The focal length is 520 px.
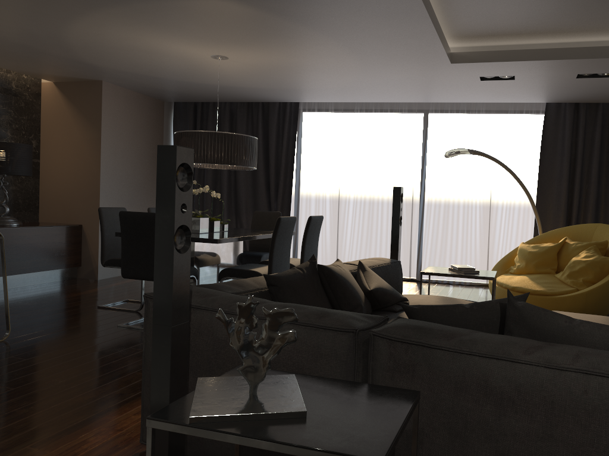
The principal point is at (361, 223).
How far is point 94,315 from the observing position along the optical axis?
4695 millimetres

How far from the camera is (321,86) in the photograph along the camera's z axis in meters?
6.31

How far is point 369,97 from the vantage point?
6864 mm

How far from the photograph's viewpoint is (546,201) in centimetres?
690

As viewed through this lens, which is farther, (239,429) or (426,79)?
(426,79)

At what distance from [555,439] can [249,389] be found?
0.87 metres

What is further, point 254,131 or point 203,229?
point 254,131

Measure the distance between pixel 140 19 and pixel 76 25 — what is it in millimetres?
658

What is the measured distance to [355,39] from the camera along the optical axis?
444 centimetres

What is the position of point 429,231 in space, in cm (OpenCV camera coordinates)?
(96, 13, 752)

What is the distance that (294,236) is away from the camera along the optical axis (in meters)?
7.94

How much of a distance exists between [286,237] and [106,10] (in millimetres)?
2274

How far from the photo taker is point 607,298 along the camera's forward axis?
4.60 metres

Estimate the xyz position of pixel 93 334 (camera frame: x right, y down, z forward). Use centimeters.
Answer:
(-209, 87, 407)

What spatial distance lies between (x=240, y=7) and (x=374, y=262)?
2.12 metres

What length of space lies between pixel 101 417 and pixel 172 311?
131 cm

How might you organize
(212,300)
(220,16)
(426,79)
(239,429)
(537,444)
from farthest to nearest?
(426,79) → (220,16) → (212,300) → (537,444) → (239,429)

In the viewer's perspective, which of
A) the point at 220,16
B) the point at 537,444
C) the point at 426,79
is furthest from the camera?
the point at 426,79

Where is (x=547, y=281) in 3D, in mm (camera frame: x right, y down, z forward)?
(1779, 567, 5023)

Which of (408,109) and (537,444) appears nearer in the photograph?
(537,444)

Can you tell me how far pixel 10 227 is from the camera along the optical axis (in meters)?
5.69

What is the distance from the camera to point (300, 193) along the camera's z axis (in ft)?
25.9

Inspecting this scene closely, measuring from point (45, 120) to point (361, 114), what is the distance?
420cm
